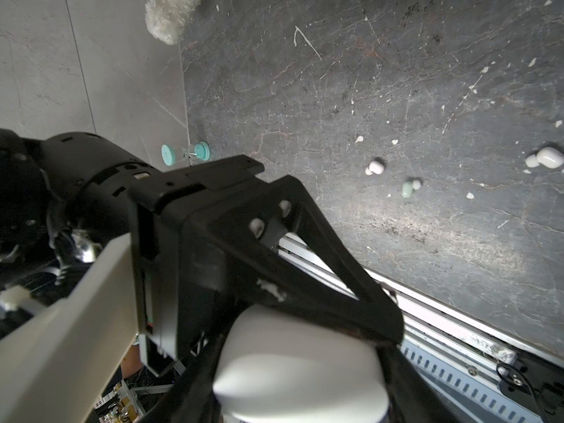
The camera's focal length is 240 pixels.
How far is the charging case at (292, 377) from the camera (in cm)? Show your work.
True size ≈ 5.5 cm
Edge pixels: (221, 354), (387, 408)
Size in pixels = √((387 − 221)² + (408 − 354)²) = 175 px
Depth = focal length × true size / size in pixels = 240 × 5.5 / 175 = 7.5 cm
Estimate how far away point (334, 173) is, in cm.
39.7
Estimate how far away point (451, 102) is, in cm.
28.0
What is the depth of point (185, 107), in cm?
60.5
